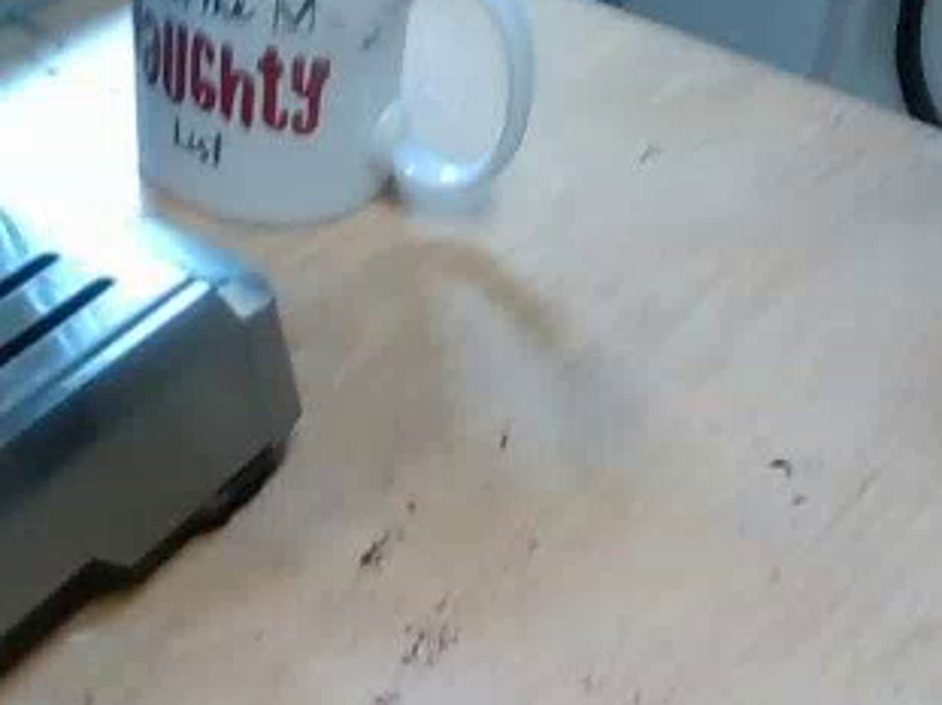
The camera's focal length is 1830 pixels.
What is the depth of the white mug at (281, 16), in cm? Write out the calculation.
True span ≈ 11.2 cm
Endpoints: (134, 21), (521, 9)
Span in the image = √((521 - 134)² + (21 - 9)²) = 387 px
Depth = focal length · true span / span in the image = 1830 · 11.2 / 387 = 53.0 cm
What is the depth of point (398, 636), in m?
0.427
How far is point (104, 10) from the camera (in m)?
0.642
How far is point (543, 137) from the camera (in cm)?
62.0
